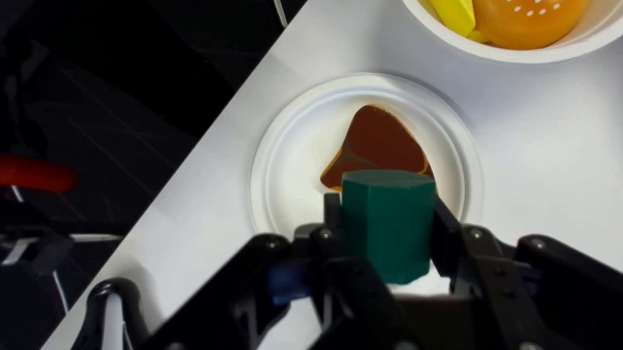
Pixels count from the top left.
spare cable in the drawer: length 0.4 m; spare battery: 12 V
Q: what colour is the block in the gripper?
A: The block is green.
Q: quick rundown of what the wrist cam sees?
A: The gripper is holding a six-sided block over a plate with a brown, rounded-triangle piece on it. A bowl with an orange bun-like item and something yellow is at the top right. The table edge runs diagonally, with a dark area beyond it on the left.
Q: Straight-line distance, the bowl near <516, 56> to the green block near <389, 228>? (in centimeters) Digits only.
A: 13.3
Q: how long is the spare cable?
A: The spare cable is 0.4 m long.
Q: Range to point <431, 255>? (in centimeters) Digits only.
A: 14.8
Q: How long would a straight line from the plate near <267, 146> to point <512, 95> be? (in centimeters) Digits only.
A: 17.2
